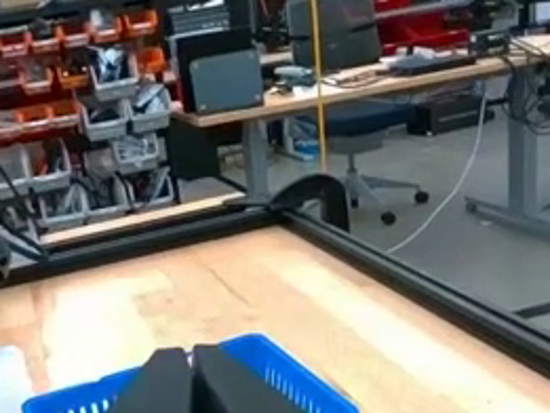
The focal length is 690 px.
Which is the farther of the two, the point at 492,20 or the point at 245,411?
the point at 492,20

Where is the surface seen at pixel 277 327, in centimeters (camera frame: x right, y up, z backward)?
(0.0, -10.0, -57.1)

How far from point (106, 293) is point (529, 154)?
264.2cm

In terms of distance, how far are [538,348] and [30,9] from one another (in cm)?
198.0

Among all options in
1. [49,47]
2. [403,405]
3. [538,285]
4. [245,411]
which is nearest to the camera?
[245,411]

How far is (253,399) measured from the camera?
0.275 feet

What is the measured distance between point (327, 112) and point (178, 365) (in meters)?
3.045

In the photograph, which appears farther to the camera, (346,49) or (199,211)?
(346,49)

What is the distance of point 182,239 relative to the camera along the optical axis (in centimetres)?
79.3

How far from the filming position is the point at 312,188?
851 millimetres

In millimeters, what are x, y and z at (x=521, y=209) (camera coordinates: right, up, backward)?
(981, -23, -3109)

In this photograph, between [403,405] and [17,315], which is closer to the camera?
[403,405]

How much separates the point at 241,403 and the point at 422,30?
382.4 centimetres

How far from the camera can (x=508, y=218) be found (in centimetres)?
309.3

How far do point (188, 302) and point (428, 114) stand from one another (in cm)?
360.0

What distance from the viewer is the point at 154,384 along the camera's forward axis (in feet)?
0.283

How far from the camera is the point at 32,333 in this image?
0.594m

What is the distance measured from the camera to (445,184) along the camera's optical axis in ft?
12.184

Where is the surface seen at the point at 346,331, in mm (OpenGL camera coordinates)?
(53, -99, -554)

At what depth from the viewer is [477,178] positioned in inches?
145.89

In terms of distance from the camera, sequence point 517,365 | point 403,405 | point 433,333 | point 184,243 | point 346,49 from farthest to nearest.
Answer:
point 346,49, point 184,243, point 433,333, point 517,365, point 403,405

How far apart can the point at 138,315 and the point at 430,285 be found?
0.251m

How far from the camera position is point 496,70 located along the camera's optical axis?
2.631 metres
